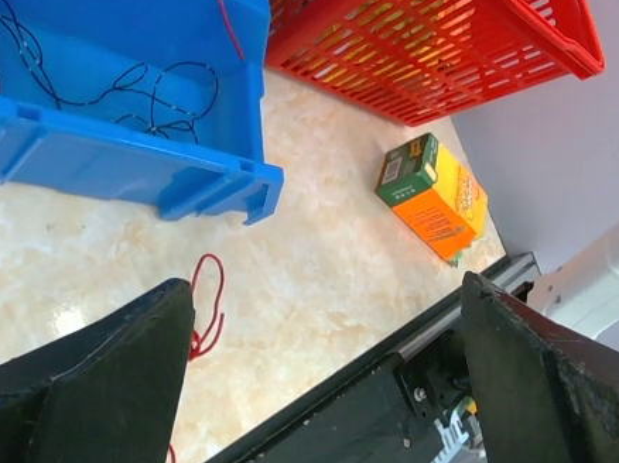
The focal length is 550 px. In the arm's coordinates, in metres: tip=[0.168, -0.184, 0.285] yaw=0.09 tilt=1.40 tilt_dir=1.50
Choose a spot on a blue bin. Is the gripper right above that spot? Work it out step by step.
Blue bin: pixel (79, 2)
Where the gripper would land: (20, 398)
Gap right in the picture ≈ -0.036 m, after correcting for the viewing angle (in raw pixels, the point is right of the landing spot)
Gap up in the picture ≈ 0.265 m
Picture right, in the arm's axes = (cos(yaw), sin(yaw)) = (cos(0.09), sin(0.09)) = (0.996, 0.090)
Picture up, in the arm's axes = (-sin(yaw), cos(yaw)) = (-0.090, 0.996)
Move = gap right * picture right + gap up * picture up = -0.036 * (0.996, 0.090) + 0.265 * (-0.090, 0.996) = (-0.060, 0.261) m
Target = tip + move = (0.168, -0.184) + (-0.060, 0.261) = (0.108, 0.077) m
Length of the move = sqrt((-0.060)^2 + 0.261^2) = 0.268 m
Lined up (within 0.02 m)? 0.268 >= 0.02, so no
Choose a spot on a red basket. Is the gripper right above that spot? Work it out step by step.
Red basket: pixel (421, 23)
Where the gripper would land: (20, 398)
Gap right in the picture ≈ 0.216 m
Gap up in the picture ≈ 0.331 m
Picture right, in the arm's axes = (cos(yaw), sin(yaw)) = (cos(0.09), sin(0.09)) = (0.996, 0.090)
Picture up, in the arm's axes = (-sin(yaw), cos(yaw)) = (-0.090, 0.996)
Move = gap right * picture right + gap up * picture up = 0.216 * (0.996, 0.090) + 0.331 * (-0.090, 0.996) = (0.185, 0.349) m
Target = tip + move = (0.168, -0.184) + (0.185, 0.349) = (0.353, 0.165) m
Length of the move = sqrt(0.185^2 + 0.349^2) = 0.395 m
Lined up (within 0.02 m)? 0.395 >= 0.02, so no
